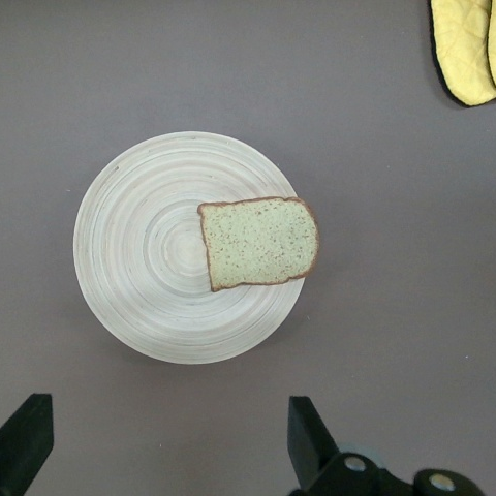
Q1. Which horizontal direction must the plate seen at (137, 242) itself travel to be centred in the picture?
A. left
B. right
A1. B.

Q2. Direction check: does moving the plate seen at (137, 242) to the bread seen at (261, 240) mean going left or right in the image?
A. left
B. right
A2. B.

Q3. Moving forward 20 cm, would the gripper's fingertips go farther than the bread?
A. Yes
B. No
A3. B.

